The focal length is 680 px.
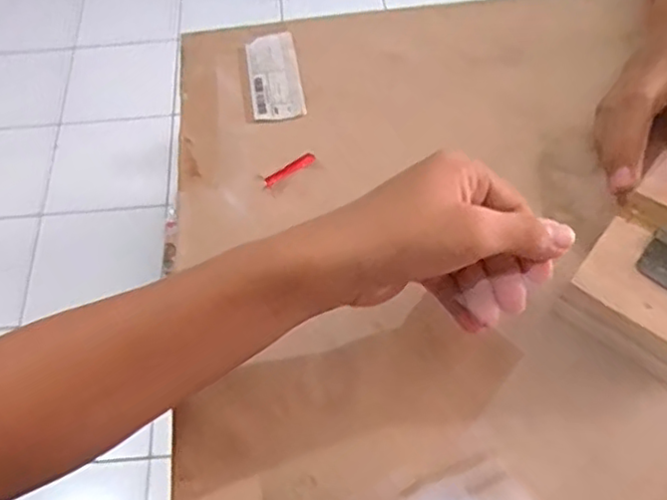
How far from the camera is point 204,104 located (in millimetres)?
540

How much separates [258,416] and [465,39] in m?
0.336

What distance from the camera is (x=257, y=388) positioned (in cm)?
39.4

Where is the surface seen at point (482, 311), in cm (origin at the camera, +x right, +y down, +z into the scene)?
(7.7, 3.2, 36.0)

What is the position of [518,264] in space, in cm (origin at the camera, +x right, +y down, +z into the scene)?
(9.9, 0.8, 36.8)

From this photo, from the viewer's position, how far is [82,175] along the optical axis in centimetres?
188.6

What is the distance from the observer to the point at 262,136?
515 mm

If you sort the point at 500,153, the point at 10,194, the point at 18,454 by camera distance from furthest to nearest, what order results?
the point at 10,194 > the point at 500,153 > the point at 18,454

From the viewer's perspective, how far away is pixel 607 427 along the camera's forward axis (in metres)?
0.371

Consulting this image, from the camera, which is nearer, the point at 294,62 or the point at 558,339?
the point at 558,339

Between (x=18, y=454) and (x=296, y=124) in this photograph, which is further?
(x=296, y=124)

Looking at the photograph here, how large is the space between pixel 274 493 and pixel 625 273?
0.231m

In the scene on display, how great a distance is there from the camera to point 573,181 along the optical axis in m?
0.481

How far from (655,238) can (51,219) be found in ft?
5.657

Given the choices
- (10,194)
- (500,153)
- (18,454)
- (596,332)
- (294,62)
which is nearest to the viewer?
(18,454)

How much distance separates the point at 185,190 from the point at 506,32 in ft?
0.928

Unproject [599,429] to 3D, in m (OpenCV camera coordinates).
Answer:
(0.142, 0.096, 0.370)

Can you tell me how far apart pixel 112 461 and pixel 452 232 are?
118.6cm

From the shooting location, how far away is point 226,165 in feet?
1.632

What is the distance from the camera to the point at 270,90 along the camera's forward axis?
0.546 meters

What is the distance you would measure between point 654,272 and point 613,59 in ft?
0.709

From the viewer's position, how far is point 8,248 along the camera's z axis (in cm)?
184.1

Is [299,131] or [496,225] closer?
[496,225]
